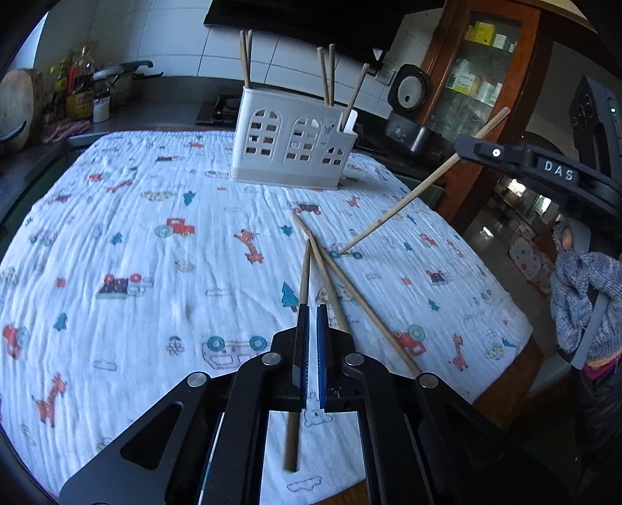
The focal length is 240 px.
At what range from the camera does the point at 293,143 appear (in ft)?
1.08

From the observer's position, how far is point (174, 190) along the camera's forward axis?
27.8 cm

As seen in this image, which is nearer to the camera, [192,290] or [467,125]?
[192,290]

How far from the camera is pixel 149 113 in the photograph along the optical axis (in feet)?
1.92

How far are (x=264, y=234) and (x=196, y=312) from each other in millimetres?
126

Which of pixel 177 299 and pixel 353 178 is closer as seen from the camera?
pixel 177 299

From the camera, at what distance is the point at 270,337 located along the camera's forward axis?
0.580 feet

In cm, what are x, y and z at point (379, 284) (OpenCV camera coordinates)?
(7.3, 3.7, 26.1)

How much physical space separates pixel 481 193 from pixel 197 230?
4.260 feet

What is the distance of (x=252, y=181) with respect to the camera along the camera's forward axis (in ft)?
1.15

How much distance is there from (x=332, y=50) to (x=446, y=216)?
42.37 inches

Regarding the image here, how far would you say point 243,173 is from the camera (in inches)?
13.37

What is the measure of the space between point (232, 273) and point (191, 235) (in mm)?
67

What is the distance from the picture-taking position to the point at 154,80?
68.0cm

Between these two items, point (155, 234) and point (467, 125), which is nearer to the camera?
point (155, 234)

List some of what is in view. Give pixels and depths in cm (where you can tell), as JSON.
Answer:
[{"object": "wooden cabinet", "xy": [485, 78]}, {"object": "chopstick", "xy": [304, 278], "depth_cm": 23.4}, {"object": "patterned white cloth", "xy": [136, 253], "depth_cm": 18.6}, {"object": "white utensil holder", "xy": [294, 143], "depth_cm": 33.1}]

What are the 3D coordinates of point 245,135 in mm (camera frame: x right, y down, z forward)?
(-97, -163, 301)

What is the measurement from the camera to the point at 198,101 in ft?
2.70
